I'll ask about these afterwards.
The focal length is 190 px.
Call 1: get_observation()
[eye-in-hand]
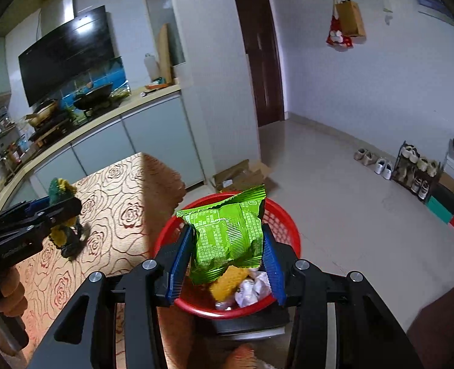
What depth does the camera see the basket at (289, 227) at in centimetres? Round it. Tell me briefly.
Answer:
Roughly 25 centimetres.
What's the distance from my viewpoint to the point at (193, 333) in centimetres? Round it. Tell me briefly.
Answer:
26 centimetres, roughly.
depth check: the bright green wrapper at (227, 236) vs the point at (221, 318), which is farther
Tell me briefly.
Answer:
The point at (221, 318).
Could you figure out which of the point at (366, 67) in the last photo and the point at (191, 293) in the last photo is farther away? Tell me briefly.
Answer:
I think the point at (366, 67) in the last photo.
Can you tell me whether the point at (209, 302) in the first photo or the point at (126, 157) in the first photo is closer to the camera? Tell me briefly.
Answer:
It looks like the point at (209, 302) in the first photo is nearer.
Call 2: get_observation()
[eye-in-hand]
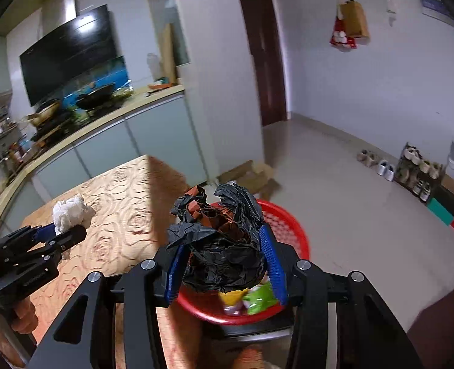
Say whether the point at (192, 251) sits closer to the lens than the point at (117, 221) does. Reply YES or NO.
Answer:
YES
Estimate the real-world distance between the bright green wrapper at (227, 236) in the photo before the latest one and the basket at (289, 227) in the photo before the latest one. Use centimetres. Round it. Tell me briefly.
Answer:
17 centimetres
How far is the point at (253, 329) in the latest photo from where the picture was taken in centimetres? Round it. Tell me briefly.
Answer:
It's 29 centimetres away.
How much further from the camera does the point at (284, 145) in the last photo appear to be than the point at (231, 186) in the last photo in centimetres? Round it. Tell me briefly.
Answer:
That's about 160 centimetres.
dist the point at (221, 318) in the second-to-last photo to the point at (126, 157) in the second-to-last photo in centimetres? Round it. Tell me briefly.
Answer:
Roughly 110 centimetres in a straight line.
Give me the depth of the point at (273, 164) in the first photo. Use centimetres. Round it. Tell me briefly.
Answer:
The camera is 151 centimetres from the point at (273, 164) in the first photo.
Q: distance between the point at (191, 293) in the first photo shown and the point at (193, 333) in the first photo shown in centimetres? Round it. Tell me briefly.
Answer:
Just about 10 centimetres.
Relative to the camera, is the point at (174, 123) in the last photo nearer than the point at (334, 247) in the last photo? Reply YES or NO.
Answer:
NO
